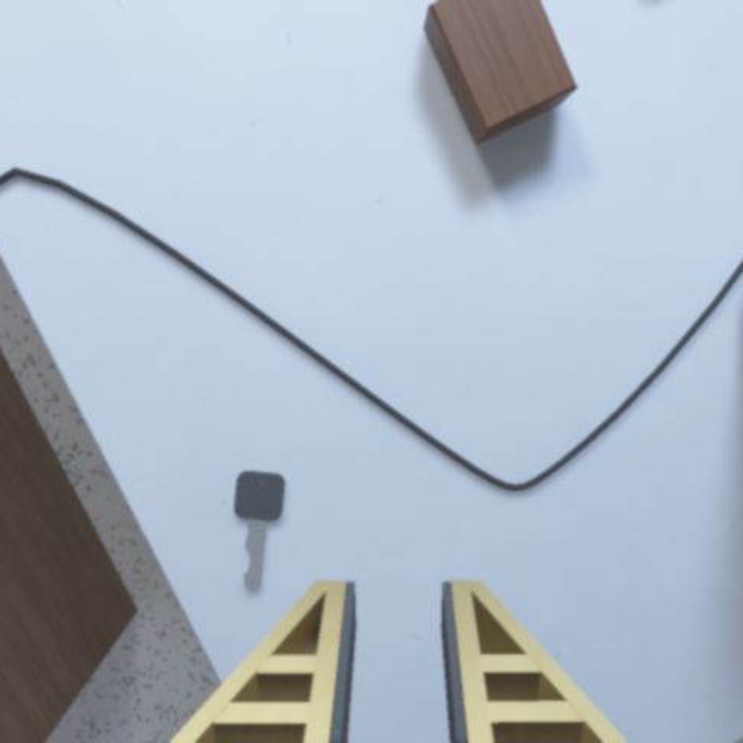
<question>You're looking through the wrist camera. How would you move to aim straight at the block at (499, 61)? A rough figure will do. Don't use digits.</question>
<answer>four centimetres right, then seven centimetres up</answer>
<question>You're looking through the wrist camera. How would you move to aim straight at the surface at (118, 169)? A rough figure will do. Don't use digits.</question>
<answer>twelve centimetres left, then three centimetres up</answer>
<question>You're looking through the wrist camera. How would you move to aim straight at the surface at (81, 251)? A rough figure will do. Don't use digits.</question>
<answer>thirteen centimetres left, then zero centimetres up</answer>
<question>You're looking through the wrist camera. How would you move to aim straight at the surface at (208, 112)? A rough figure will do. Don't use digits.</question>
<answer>eight centimetres left, then six centimetres up</answer>
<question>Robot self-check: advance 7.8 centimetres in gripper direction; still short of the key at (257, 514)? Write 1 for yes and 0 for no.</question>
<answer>1</answer>
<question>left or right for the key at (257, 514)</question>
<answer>left</answer>
